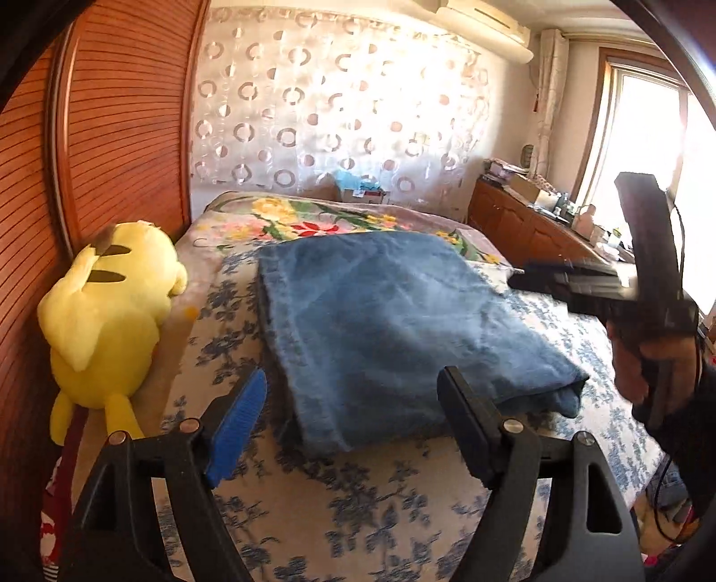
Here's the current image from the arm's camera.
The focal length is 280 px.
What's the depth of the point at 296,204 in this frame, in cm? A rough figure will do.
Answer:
about 119 centimetres
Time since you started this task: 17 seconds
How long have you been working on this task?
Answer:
17 seconds
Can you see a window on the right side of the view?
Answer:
Yes, there is a bright window on the right.
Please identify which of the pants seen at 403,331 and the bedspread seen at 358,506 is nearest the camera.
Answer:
the bedspread
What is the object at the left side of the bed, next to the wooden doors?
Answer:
A yellow plush toy
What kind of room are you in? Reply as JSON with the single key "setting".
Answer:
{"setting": "bedroom"}
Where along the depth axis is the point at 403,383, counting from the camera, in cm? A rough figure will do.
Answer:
about 17 centimetres
